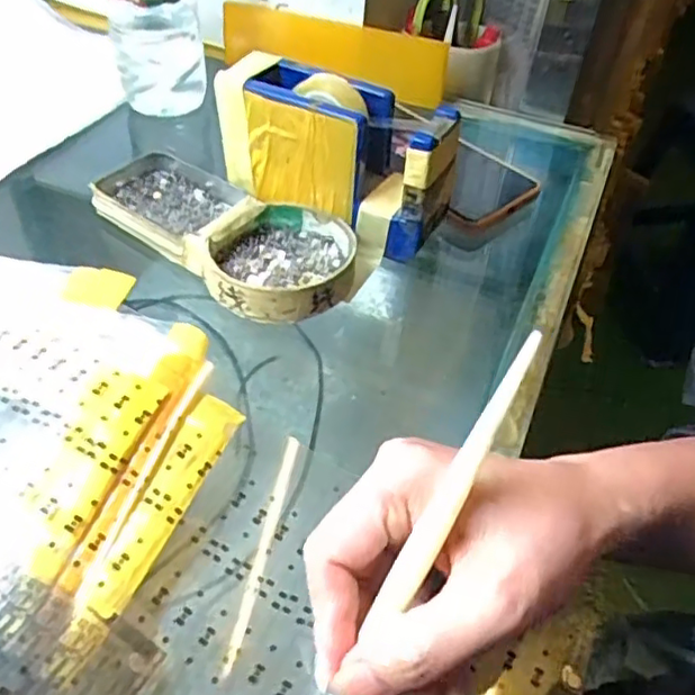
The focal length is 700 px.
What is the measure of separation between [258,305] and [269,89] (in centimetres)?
12.4

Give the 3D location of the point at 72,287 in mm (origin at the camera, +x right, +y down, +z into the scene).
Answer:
(-139, -30, 352)

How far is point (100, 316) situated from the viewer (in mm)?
330

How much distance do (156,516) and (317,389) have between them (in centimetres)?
30.9

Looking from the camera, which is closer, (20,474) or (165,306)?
(20,474)

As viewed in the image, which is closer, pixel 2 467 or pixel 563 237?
pixel 2 467

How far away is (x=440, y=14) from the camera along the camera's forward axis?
0.591 meters

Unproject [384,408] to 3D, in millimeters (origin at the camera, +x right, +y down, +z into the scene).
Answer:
(30, 50, 573)

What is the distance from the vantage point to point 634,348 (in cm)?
180.8

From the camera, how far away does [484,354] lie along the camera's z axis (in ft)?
2.007

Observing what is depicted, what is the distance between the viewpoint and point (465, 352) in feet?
1.979

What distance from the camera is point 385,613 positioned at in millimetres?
225

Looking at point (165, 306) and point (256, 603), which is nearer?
point (256, 603)

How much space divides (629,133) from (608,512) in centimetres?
126.5

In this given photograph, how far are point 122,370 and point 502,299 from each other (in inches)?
16.87

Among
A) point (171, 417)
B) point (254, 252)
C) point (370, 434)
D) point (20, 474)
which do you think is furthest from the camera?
point (370, 434)

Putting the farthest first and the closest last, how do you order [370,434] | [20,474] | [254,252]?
[370,434], [254,252], [20,474]

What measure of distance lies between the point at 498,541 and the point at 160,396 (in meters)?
0.151

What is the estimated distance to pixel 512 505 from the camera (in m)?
0.228

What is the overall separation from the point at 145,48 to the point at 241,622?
41.4 centimetres

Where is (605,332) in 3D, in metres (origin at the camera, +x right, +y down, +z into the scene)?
(0.659, -0.039, 1.779)

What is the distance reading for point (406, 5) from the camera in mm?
580

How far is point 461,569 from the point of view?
0.723 ft
